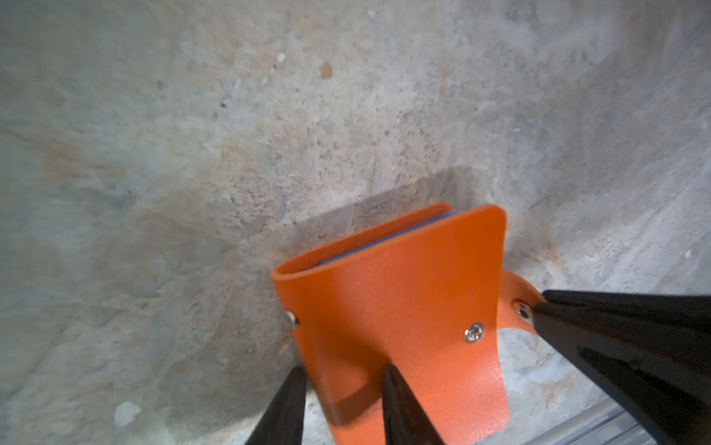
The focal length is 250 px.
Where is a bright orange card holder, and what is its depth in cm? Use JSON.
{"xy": [383, 306], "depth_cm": 7.9}
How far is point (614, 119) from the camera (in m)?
0.108
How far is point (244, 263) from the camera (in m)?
0.078
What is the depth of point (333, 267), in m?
0.070
